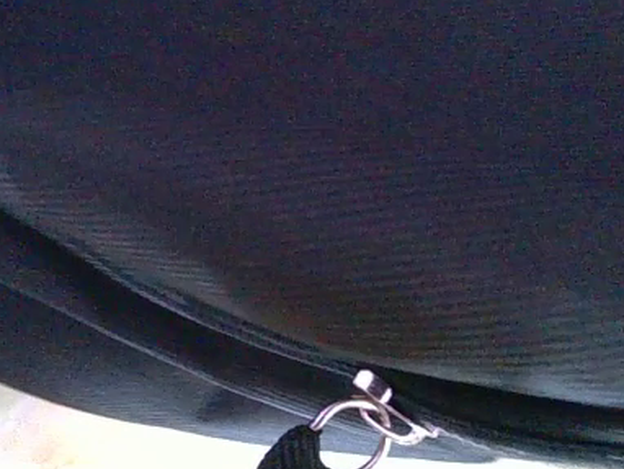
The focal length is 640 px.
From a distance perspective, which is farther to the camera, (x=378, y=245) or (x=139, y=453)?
(x=139, y=453)

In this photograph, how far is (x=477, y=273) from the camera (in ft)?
0.277

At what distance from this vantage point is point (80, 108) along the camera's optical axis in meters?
0.095

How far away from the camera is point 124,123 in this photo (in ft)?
0.307

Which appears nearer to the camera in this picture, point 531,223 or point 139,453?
point 531,223

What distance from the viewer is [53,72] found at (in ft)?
0.320

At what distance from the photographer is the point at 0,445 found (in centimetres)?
13.1

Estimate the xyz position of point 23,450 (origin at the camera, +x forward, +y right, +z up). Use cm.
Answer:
(13.3, -6.4, -4.8)

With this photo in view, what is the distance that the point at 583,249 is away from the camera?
0.083 meters

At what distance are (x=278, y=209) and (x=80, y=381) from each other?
76mm

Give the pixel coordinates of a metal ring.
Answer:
(366, 430)

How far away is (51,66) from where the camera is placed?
0.321 ft

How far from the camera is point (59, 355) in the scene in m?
0.137

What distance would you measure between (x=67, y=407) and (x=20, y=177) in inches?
2.40

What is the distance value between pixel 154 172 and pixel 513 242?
0.050 m

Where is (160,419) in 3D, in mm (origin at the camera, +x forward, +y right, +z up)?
(139, -34, -41)

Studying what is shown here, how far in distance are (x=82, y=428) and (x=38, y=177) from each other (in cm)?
6.6
